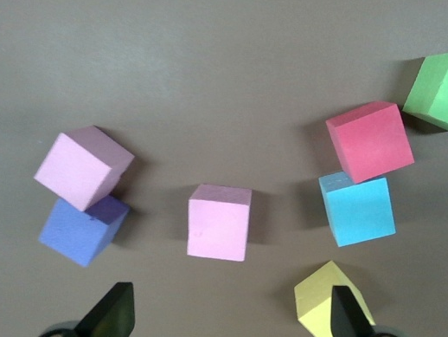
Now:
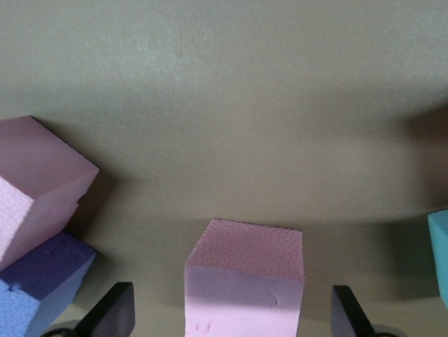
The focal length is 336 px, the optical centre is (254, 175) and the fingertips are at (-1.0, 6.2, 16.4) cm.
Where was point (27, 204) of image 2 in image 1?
[107, 170]
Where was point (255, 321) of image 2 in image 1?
[225, 228]
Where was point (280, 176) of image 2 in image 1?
[239, 158]
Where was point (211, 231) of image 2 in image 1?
[201, 188]
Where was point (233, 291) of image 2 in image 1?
[213, 212]
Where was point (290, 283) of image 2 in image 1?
[242, 207]
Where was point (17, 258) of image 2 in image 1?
[94, 203]
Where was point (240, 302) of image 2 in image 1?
[217, 219]
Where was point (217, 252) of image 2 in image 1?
[204, 194]
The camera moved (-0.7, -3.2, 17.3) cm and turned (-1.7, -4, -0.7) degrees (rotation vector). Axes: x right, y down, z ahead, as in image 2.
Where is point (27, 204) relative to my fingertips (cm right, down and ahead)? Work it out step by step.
Same point in image 1: (107, 170)
Lens distortion: small
Without the rotation = (107, 170) rotated by (1.7, 4, 0.7) degrees = (134, 159)
Shift in x = 134 - 27 = 107 px
Pixels from centre = 134 - 254 = -120 px
Depth = (focal length * move right - pixels from centre * move ahead) / shift = (336 * (-0.7) - (-120) * 17.3) / 107 = (-235.2 - (-2076)) / 107 = 1840.8 / 107 = 17.2 cm
Right of the camera ≈ -11.8 cm
Down from the camera ≈ 1.5 cm
From the fingertips = (right, down, depth) - fingertips = (-11.8, 1.5, 17.2) - (-1.0, 6.2, 16.4) = (-10.8, -4.7, 0.8) cm
Would closing now pinch that exact spot? no
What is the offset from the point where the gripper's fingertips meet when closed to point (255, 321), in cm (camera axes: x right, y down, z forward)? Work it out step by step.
Same point in image 1: (225, 228)
Lens distortion: small
Without the rotation = (225, 228) rotated by (1.7, 4, 0.7) degrees = (248, 217)
Shift in y = 217 - 321 = -104 px
Pixels from centre = 217 - 175 = 42 px
Depth = (focal length * move down - pixels from centre * move ahead) / shift = (336 * (-3.2) - 42 * 17.3) / (-104) = (-1075.2 - 726.6) / (-104) = -1801.8 / (-104) = 17.3 cm
Right of the camera = (x - centre x) * depth / focal length = (255 - 254) * 17.3 / 336 = 0.1 cm
Down from the camera = (y - centre y) * depth / focal length = (321 - 175) * 17.3 / 336 = 7.5 cm
From the fingertips = (right, down, depth) - fingertips = (0.1, 7.5, 17.3) - (-1.0, 6.2, 16.4) = (1.1, 1.3, 0.9) cm
Would closing now pinch that exact spot? maybe
